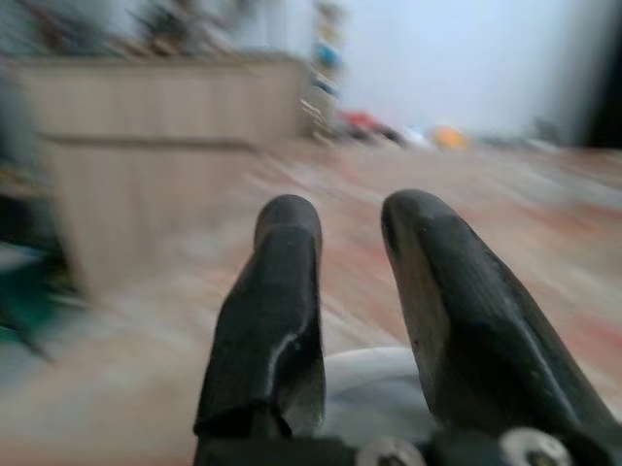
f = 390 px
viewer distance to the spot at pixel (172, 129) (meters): 0.878
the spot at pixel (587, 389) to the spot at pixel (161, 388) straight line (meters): 0.190
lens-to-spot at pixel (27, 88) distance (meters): 0.886
